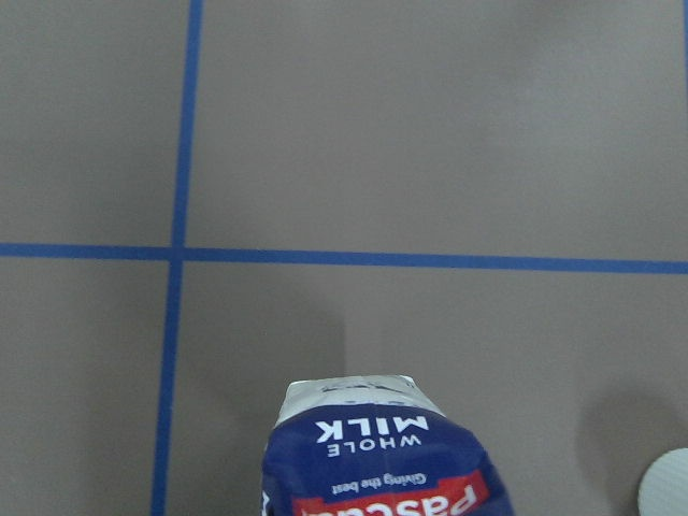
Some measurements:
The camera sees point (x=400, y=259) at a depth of 376mm.
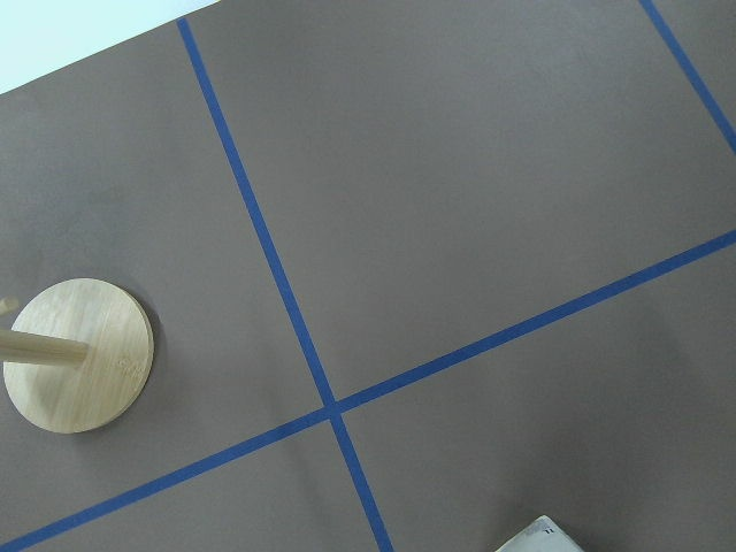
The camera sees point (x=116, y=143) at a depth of 492mm.
